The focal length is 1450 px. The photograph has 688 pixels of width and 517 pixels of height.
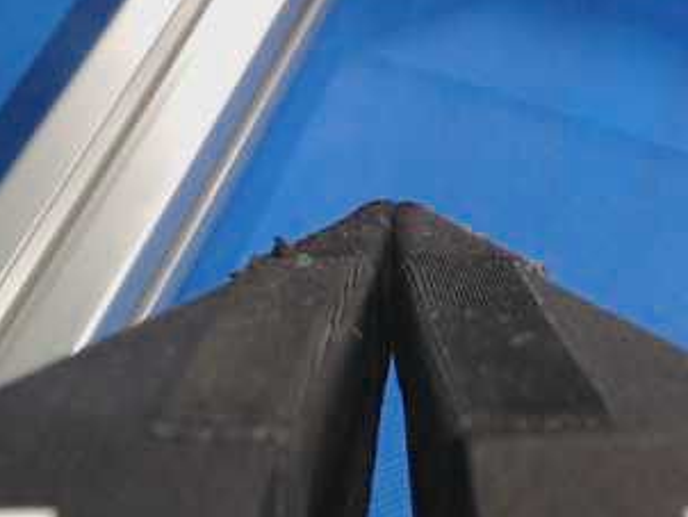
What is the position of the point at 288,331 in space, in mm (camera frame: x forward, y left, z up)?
(100, 4, -5)

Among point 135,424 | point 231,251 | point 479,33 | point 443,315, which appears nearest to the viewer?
point 135,424

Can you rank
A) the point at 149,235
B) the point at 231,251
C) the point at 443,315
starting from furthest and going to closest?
the point at 231,251
the point at 149,235
the point at 443,315

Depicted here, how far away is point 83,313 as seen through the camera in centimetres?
23.8

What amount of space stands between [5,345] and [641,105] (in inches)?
5.57

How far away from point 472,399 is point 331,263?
3.9cm

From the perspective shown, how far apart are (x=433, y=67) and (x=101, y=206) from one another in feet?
0.289

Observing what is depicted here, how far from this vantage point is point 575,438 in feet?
0.252

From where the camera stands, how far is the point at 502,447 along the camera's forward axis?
0.249ft

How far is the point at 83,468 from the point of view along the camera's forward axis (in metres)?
0.076

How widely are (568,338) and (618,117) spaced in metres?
0.210

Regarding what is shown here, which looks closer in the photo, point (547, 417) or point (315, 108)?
point (547, 417)

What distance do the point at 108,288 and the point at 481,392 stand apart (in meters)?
0.159

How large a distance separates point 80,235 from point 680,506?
0.189 meters

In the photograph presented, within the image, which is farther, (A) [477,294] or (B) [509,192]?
(B) [509,192]

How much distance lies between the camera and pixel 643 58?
0.311 meters

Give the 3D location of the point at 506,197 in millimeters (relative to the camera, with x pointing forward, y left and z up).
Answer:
(287, -32, 12)

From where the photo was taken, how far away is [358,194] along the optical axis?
28.5 centimetres

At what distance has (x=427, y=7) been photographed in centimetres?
31.7

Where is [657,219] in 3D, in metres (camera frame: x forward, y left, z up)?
(0.285, -0.062, 0.008)

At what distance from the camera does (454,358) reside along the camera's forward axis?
9.4cm

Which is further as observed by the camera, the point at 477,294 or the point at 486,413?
the point at 477,294

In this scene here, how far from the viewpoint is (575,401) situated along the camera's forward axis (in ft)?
0.278
